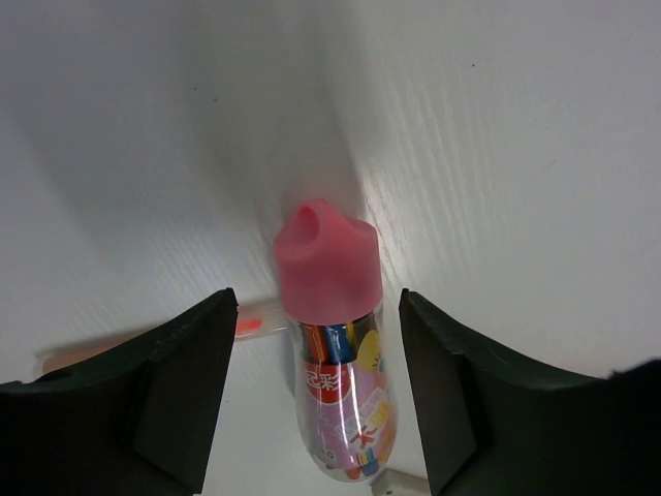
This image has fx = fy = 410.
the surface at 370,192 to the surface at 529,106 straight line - 8 centimetres
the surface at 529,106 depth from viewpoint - 17 centimetres
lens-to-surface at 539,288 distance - 22 centimetres
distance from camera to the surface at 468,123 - 17 centimetres
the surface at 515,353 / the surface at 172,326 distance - 8 centimetres
